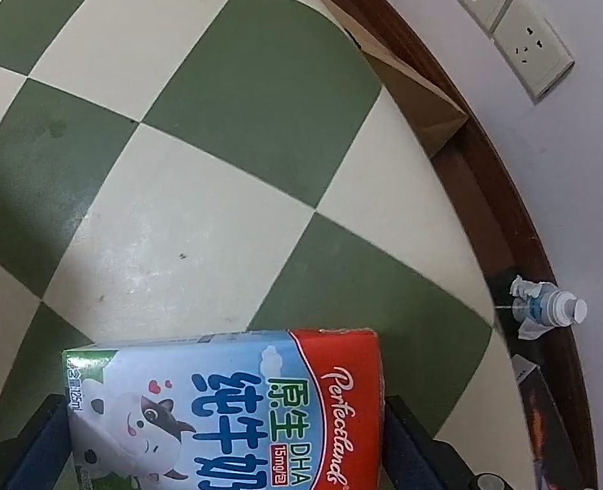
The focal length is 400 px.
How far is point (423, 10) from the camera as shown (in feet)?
1.536

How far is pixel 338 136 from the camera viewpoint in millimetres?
135

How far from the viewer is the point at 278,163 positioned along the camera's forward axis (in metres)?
0.134

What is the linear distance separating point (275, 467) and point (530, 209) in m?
0.510

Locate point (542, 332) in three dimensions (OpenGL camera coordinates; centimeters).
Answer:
(33.2, -10.3, -46.4)

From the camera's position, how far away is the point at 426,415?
0.121 m

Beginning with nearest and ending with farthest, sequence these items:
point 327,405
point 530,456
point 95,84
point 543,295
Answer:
point 327,405, point 530,456, point 95,84, point 543,295

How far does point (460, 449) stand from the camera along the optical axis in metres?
0.119

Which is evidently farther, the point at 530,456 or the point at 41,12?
the point at 41,12

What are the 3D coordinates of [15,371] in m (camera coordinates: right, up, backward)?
(-0.112, -0.049, -0.124)

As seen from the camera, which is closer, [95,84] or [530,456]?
[530,456]

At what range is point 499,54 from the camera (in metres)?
0.385

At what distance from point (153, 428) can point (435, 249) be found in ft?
0.330

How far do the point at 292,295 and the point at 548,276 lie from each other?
0.491m

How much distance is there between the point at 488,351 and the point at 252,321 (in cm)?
8.1

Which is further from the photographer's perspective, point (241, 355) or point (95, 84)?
point (95, 84)

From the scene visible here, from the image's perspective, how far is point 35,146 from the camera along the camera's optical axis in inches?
5.45

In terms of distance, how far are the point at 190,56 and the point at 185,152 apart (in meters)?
0.042

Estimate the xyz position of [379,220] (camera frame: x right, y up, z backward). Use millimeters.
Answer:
(26, 8, -131)

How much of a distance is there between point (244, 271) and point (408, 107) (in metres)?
0.388

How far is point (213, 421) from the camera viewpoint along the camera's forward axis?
3.40 inches

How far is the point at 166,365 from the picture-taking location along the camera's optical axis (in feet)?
0.291

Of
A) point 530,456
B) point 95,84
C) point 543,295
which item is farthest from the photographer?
point 543,295
